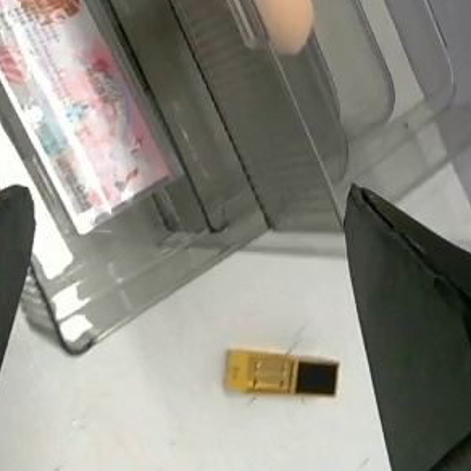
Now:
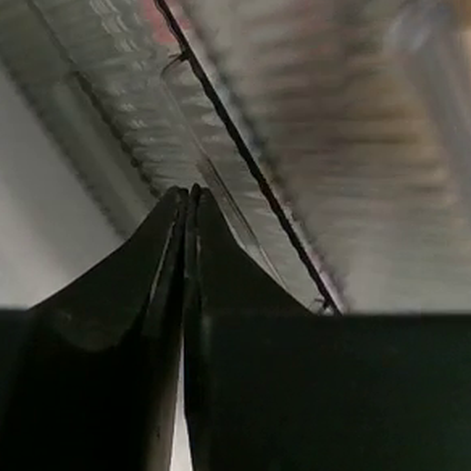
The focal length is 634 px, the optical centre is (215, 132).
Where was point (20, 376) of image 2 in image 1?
on the gripper
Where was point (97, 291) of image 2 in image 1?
on the gripper
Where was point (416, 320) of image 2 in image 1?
on the gripper
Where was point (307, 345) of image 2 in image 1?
on the gripper
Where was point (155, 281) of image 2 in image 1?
on the gripper
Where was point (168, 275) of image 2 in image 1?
on the gripper
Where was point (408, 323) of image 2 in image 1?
on the gripper
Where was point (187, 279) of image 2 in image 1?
on the gripper
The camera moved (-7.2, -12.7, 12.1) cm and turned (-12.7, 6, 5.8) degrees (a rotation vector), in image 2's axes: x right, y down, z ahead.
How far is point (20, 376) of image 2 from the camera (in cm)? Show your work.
Same point in image 1: it moves with the camera, so can't triangulate
Depth by eye ≈ 3.4 cm
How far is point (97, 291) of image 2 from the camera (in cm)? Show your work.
Same point in image 1: it moves with the camera, so can't triangulate
Depth by eye ≈ 8.5 cm
